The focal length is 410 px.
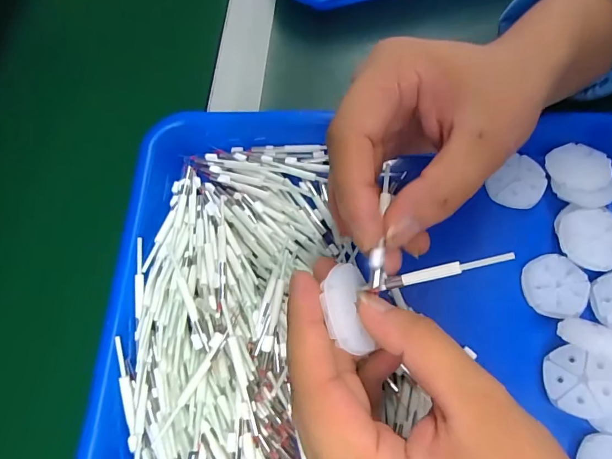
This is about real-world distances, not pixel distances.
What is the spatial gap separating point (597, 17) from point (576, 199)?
10.6 centimetres

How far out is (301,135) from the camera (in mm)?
283

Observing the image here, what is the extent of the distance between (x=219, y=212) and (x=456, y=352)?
0.16 metres

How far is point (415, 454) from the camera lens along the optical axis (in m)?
0.14

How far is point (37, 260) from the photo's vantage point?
77.5cm

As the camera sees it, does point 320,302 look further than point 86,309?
No

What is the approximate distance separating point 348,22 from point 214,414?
0.31 m

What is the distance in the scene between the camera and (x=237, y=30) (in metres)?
0.57

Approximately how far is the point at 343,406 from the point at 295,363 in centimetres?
2.2

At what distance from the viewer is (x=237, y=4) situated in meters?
0.55

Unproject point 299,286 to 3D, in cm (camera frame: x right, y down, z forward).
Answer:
(-0.2, 2.3, 16.9)

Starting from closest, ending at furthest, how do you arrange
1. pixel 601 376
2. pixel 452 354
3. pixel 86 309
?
pixel 452 354 < pixel 601 376 < pixel 86 309

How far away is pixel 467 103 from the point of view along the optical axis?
0.18 m

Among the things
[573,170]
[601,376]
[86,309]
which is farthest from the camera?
[86,309]

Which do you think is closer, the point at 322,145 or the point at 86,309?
the point at 322,145

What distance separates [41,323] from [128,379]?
2.155 feet

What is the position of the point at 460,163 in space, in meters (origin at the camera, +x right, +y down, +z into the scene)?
(0.066, -0.028, 0.173)

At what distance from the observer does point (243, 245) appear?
25.5 centimetres

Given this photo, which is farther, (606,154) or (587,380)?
(606,154)

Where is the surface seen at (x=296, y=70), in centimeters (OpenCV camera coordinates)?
(-0.7, -12.6, 32.9)

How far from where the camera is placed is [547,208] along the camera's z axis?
0.865 feet

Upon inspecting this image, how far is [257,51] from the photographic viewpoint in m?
0.59

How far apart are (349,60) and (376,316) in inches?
9.61
